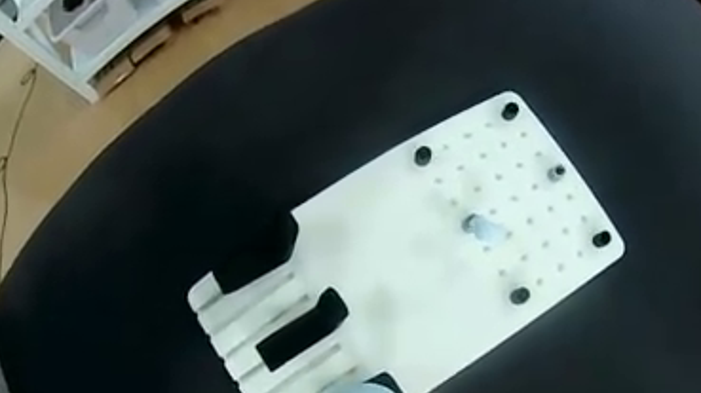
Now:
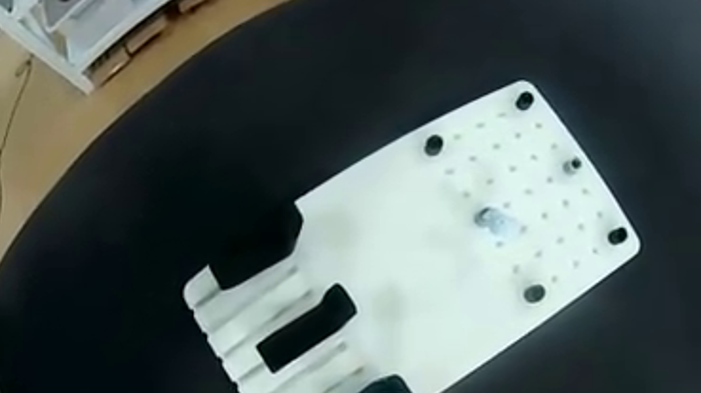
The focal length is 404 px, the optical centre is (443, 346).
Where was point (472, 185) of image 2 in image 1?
[459, 193]
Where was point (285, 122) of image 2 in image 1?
[283, 135]
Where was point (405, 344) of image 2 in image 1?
[396, 345]
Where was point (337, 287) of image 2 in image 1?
[330, 290]
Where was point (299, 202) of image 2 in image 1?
[295, 211]
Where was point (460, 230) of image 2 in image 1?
[448, 236]
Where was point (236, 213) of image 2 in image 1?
[237, 222]
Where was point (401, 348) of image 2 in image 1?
[392, 348]
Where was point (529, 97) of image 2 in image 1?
[514, 108]
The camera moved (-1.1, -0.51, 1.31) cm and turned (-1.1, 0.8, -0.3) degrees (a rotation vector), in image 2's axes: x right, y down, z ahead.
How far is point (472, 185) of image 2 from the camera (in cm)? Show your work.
Match in image 1: (459, 193)
Lens distortion: too large to triangulate
Depth by eye ≈ 25.5 cm
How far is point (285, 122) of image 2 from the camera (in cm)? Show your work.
Match in image 1: (283, 135)
Lens distortion: too large to triangulate
Depth by eye ≈ 24.1 cm
